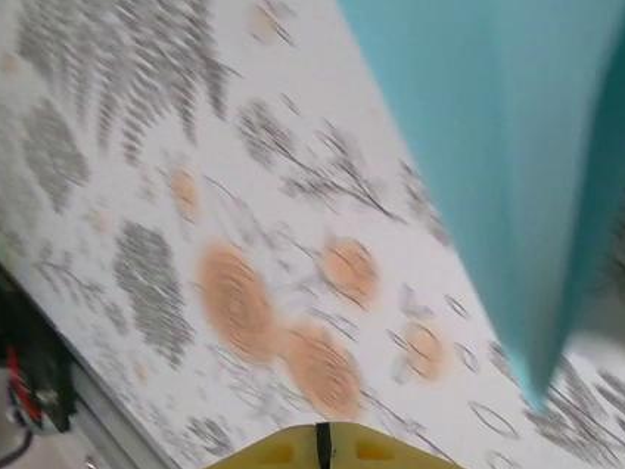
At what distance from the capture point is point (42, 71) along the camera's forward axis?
25.3 centimetres

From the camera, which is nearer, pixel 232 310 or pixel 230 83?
pixel 230 83

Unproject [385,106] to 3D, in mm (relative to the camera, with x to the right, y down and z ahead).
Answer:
(16, -28, 125)

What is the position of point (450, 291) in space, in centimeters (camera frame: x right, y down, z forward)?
(3.0, 1.2, 12.6)

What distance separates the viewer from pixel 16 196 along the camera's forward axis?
328 mm

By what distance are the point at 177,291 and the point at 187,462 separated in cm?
9.1

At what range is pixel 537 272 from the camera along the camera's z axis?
102mm

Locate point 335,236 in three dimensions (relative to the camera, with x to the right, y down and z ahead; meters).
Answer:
(0.006, 0.001, 0.147)

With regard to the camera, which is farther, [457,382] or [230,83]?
[230,83]

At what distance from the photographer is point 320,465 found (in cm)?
7.5

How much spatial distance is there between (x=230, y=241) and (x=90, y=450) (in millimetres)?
253

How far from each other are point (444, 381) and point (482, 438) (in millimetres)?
15

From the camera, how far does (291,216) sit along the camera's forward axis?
15.7 centimetres

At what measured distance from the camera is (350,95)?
0.429ft

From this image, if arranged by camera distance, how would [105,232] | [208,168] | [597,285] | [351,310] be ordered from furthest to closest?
[105,232] → [208,168] → [351,310] → [597,285]

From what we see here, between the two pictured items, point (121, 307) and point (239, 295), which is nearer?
point (239, 295)

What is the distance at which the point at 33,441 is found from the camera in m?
0.476

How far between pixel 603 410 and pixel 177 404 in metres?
0.185

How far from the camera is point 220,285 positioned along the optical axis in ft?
0.639

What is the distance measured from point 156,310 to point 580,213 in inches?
7.14

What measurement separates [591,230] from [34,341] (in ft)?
1.132

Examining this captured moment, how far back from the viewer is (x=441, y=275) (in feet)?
0.415

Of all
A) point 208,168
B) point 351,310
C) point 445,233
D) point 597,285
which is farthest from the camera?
point 208,168
